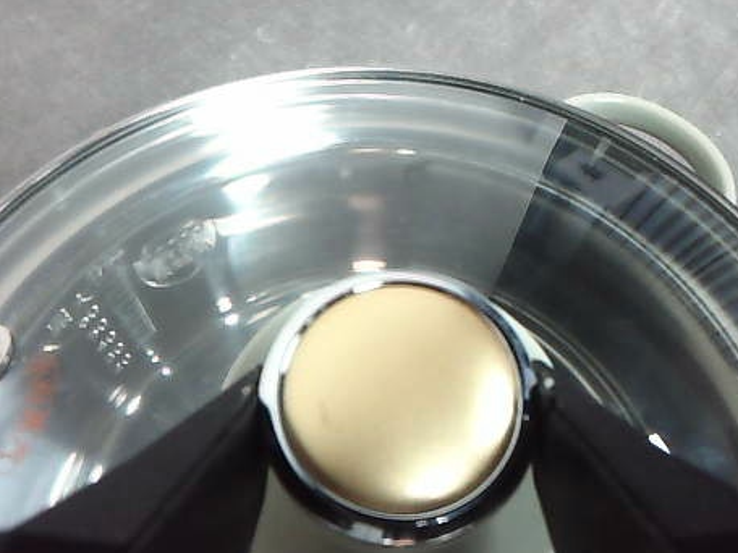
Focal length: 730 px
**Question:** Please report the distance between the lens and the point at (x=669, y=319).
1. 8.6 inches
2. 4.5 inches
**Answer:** 1

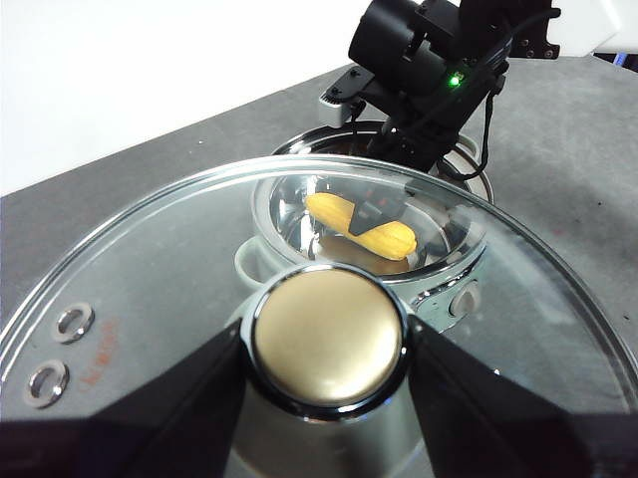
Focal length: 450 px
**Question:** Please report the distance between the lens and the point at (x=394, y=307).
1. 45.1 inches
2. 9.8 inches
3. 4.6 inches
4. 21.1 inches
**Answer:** 3

